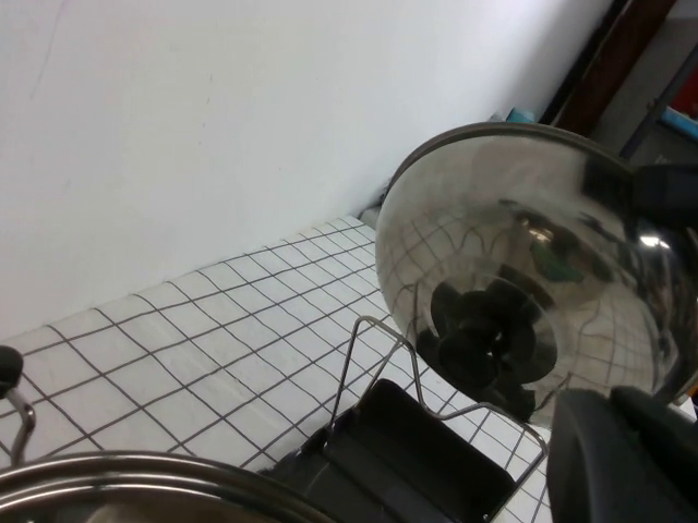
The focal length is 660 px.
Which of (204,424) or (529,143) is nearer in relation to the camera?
(529,143)

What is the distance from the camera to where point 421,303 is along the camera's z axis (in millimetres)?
416

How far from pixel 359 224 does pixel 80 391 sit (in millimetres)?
656

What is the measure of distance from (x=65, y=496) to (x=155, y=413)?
0.268m

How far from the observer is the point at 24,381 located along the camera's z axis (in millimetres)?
478

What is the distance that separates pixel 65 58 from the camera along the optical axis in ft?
1.283

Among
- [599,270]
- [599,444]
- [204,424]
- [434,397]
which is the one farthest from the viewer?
[434,397]

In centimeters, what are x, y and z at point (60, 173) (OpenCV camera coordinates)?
(-18.9, -6.5, 44.2)

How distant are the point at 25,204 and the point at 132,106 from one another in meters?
0.096

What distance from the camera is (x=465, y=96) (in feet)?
3.564

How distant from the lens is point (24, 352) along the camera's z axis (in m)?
0.502

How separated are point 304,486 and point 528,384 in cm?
21.1

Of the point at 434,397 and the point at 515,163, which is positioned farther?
the point at 434,397

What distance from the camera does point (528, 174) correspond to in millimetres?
349

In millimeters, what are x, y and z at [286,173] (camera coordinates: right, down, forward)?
(-63, -105, 714)

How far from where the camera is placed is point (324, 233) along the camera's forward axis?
1001mm

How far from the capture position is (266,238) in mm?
771
